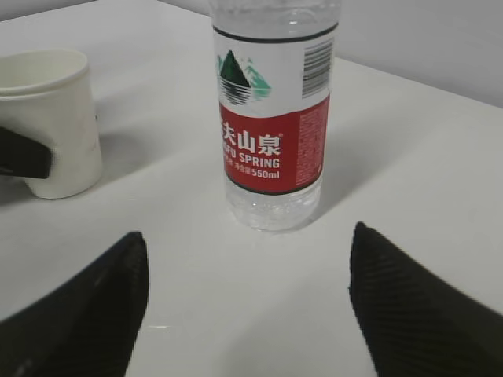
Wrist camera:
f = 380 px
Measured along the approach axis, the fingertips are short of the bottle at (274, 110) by 9 centimeters.
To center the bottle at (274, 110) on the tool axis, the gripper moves 1 centimeter right and 2 centimeters up.
